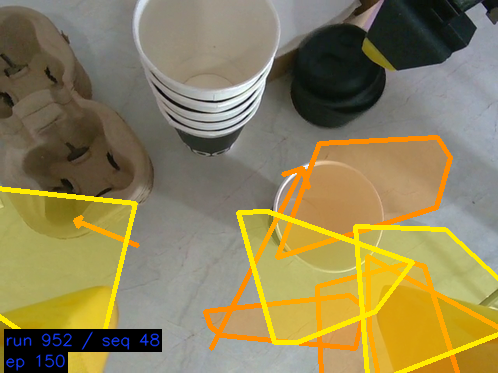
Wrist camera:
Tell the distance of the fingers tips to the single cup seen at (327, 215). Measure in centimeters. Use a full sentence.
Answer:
The gap from the gripper tips to the single cup seen at (327, 215) is around 25.7 centimeters.
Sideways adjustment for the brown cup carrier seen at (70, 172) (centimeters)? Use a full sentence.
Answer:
For the fingers to line up with the brown cup carrier seen at (70, 172), the hand should shift 16.7 centimeters left.
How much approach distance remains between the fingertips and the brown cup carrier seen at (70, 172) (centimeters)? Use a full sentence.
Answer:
Counting only the direction the gripper points, the brown cup carrier seen at (70, 172) is ahead of the jaw tips by 20.0 centimeters.
